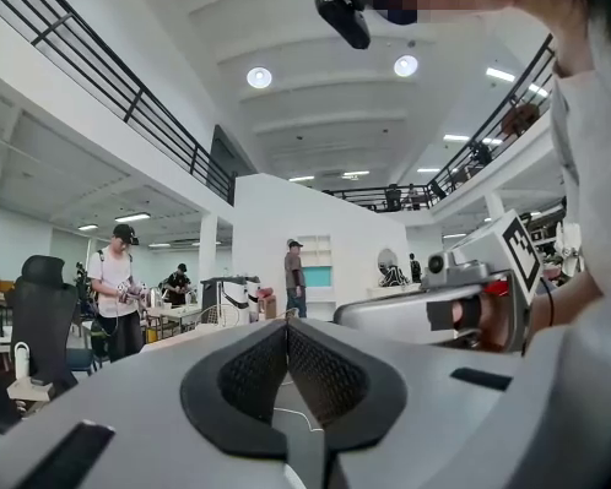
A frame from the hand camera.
> Work out how far the surface at x=412, y=167 is from the camera's viewpoint.
around 700 cm
> Which one's nearer, the surface at x=282, y=199 or the surface at x=341, y=155?
the surface at x=282, y=199
> How far away from the viewer does the surface at x=394, y=221 sit?
around 402 cm
> distance from the surface at x=394, y=221 to the surface at x=399, y=91?
around 395 cm
> If I'm looking through this camera, how far away is the surface at x=255, y=205?
around 426 cm
